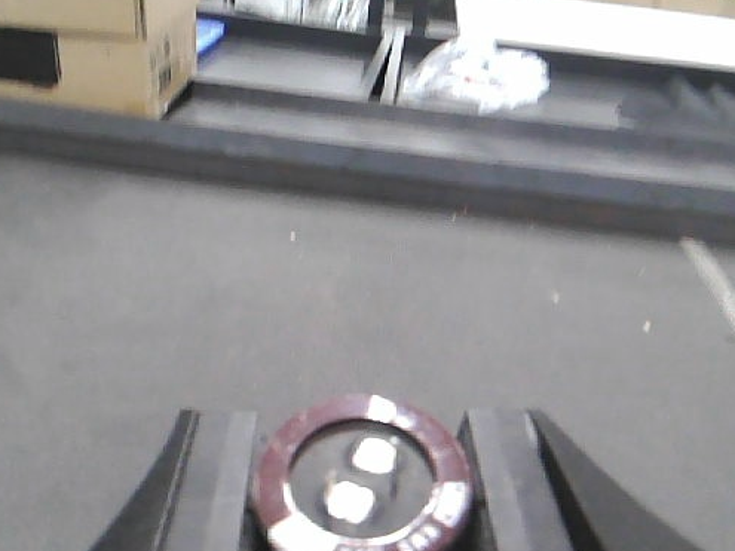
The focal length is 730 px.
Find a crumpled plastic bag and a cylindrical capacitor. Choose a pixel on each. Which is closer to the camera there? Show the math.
Crumpled plastic bag: pixel (480, 73), depth ≈ 156.8 cm
Cylindrical capacitor: pixel (361, 502), depth ≈ 9.5 cm
Compare the depths: 9.5 < 156.8
Closer to the camera: cylindrical capacitor
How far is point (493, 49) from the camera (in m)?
1.672
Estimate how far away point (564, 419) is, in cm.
63.2
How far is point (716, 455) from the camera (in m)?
0.611
